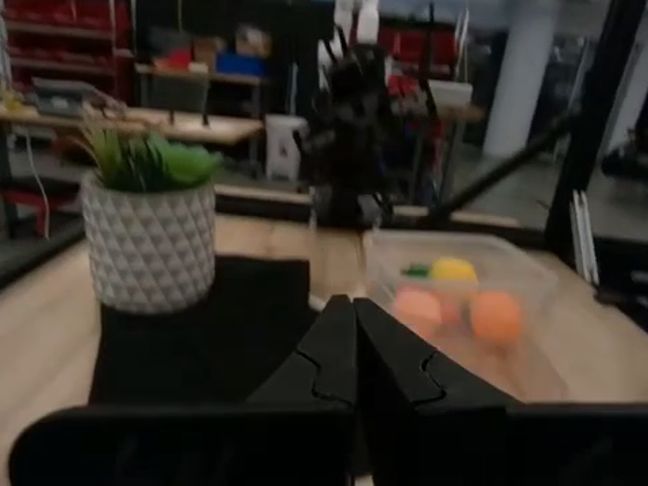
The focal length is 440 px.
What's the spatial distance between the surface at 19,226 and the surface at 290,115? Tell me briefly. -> Somewhere around 10.6 feet.
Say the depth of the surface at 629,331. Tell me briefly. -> 1.7 feet or so.
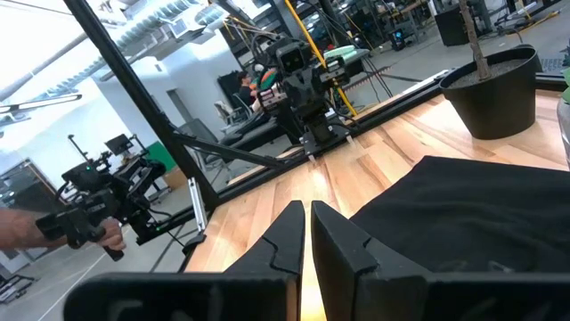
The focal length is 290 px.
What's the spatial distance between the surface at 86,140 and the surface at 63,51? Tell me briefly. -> Somewhere around 4.5 feet.
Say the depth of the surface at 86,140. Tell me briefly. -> 15.4 feet or so.
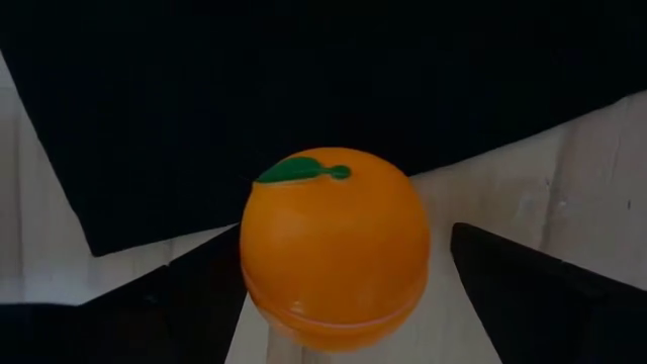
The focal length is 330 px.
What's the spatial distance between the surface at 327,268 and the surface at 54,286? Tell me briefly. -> Somewhere around 0.4 feet.
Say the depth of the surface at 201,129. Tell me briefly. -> 0.4 feet or so.
